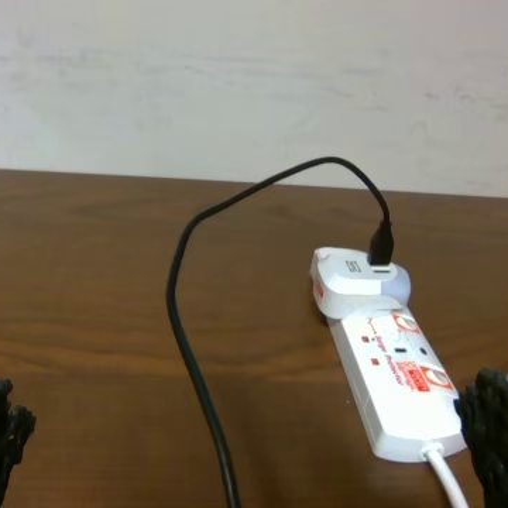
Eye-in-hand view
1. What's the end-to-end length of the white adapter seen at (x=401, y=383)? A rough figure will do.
6in
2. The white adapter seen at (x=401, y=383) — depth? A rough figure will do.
12in
